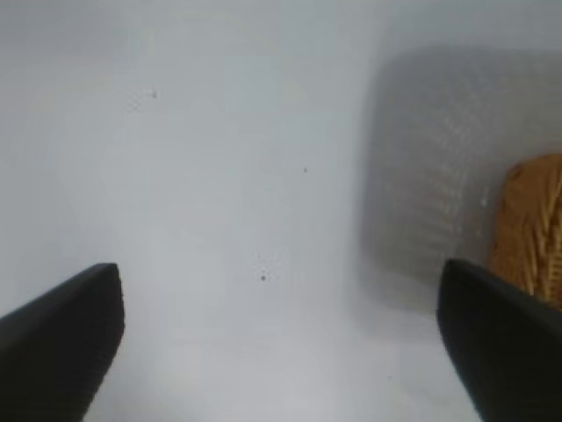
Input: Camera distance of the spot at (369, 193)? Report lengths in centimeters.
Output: 28.9
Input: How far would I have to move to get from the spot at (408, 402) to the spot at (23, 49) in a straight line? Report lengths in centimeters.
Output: 33.8
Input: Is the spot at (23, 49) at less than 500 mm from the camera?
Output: Yes.
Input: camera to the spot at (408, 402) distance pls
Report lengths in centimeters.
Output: 33.1
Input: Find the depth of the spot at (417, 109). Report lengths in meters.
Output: 0.277
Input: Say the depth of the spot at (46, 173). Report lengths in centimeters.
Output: 27.5
